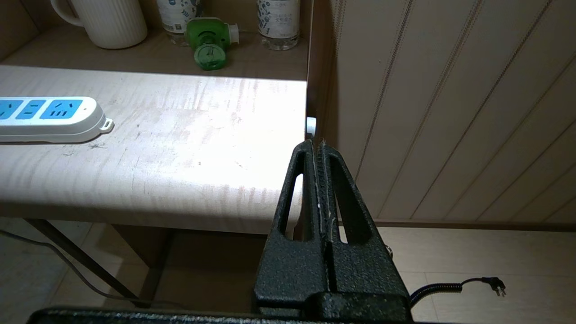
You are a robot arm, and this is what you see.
<question>Determine whether the spot at (66, 269) or the spot at (481, 27) is closer to the camera.</question>
<answer>spot at (481, 27)</answer>
<question>Guess how far the spot at (539, 103) is from the lens. (in m) No need to be exact.</question>
<answer>0.50</answer>
<question>Camera distance of the spot at (465, 38)? (in m) No need to be exact.</question>
<answer>0.41</answer>
<question>Is the distance from the camera to the spot at (28, 186) smaller than the distance from the camera to the spot at (481, 36)? (Y/N)</question>
<answer>Y</answer>
<question>From the camera, how far is the spot at (247, 191)? (in m) No need to be exact.</question>
<answer>0.27</answer>
<question>What's the distance between the spot at (247, 191) and the spot at (481, 36)? (in m) No need to be exact.</question>
<answer>0.40</answer>
